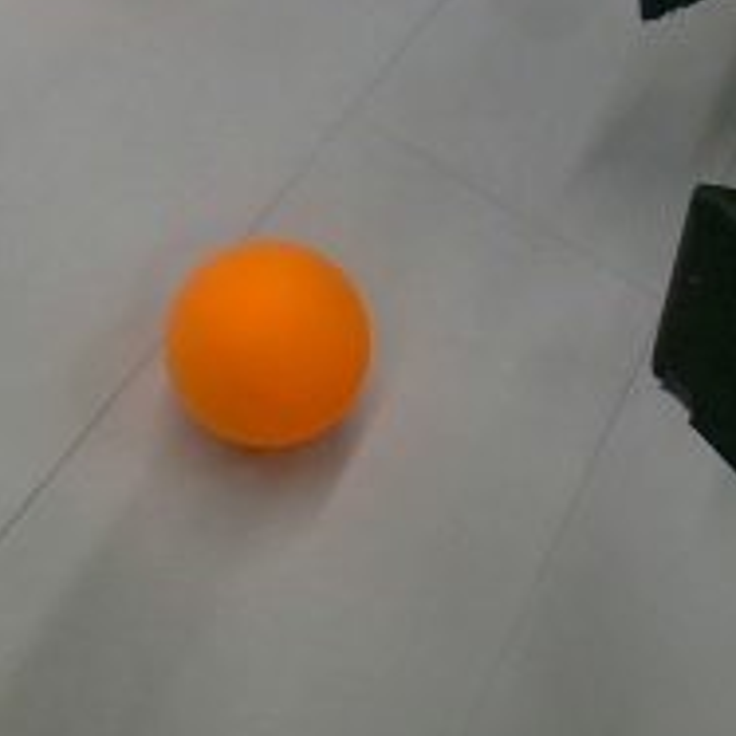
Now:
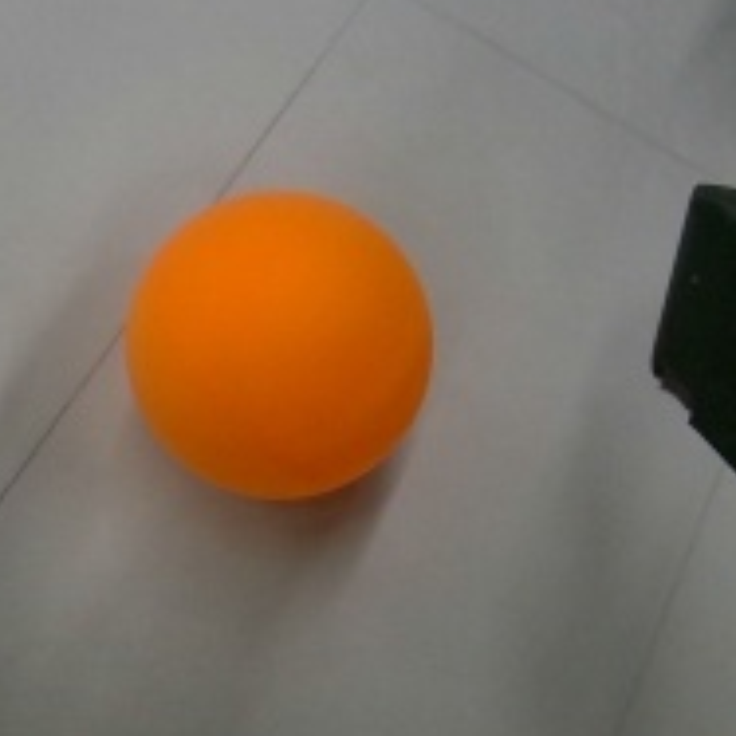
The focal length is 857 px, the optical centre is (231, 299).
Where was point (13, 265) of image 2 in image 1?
[81, 298]
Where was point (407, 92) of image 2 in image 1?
[366, 191]
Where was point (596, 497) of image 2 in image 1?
[501, 476]
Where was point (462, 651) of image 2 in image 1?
[399, 577]
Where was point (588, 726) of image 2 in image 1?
[492, 635]
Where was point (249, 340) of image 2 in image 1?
[249, 323]
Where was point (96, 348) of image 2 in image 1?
[138, 356]
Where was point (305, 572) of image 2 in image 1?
[285, 516]
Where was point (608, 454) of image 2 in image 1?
[510, 446]
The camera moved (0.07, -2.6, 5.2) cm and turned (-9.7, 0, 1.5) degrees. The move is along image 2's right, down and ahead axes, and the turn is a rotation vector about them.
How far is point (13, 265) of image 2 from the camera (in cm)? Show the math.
Match in image 1: (81, 298)
Lens distortion: small
Corrected for the turn = (81, 298) rotated by (9.7, 0, -1.5) degrees = (77, 156)
Shift in y = 156 - 265 = -109 px
Pixels from centre = 156 - 299 = -143 px
Depth = (focal length * move down - pixels from centre * move ahead) / shift = (857 * (-2.6) - (-143) * 5.2) / (-109) = (-2228.2 - (-743.6)) / (-109) = -1484.6 / (-109) = 13.6 cm
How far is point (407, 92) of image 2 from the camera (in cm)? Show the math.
Match in image 1: (366, 191)
Lens distortion: small
Corrected for the turn = (366, 191) rotated by (9.7, 0, -1.5) degrees = (366, 35)
Shift in y = 35 - 92 = -57 px
Pixels from centre = 35 - 299 = -264 px
Depth = (focal length * move down - pixels from centre * move ahead) / shift = (857 * (-2.6) - (-264) * 5.2) / (-57) = (-2228.2 - (-1372.8)) / (-57) = -855.4 / (-57) = 15.0 cm
